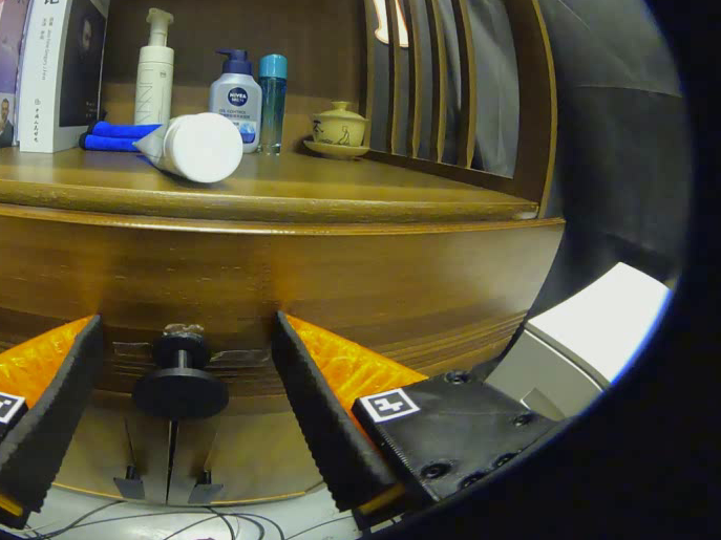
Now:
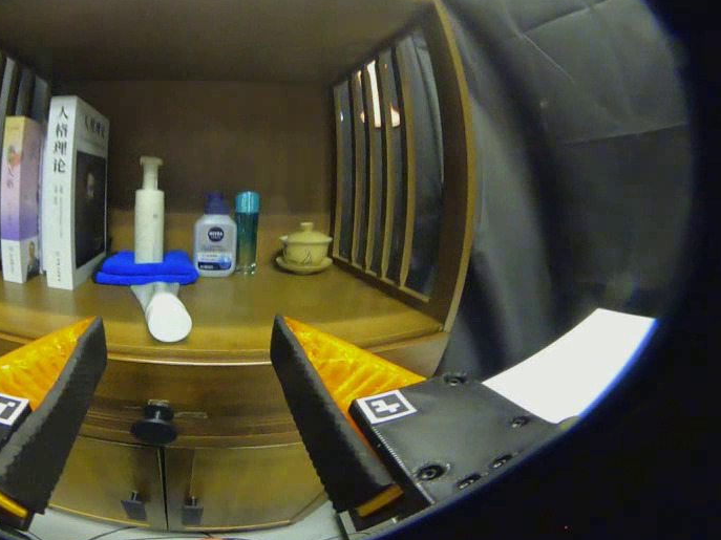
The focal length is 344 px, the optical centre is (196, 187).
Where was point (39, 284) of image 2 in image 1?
[9, 153]
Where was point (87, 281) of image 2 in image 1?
[73, 147]
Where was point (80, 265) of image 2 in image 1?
[65, 126]
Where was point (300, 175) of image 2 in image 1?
[326, 60]
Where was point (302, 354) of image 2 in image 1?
on the gripper
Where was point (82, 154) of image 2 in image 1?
out of view
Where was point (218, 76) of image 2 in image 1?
out of view
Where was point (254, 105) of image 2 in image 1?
out of view
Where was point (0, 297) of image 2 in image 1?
out of view
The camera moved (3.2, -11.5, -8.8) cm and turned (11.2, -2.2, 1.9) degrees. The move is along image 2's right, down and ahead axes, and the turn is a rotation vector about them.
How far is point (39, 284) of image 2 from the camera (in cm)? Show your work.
In image 1: (9, 153)
Lens distortion: too large to triangulate
Depth ~ 38.9 cm
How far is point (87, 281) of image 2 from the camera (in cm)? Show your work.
In image 1: (73, 147)
Lens distortion: too large to triangulate
Depth ~ 42.6 cm
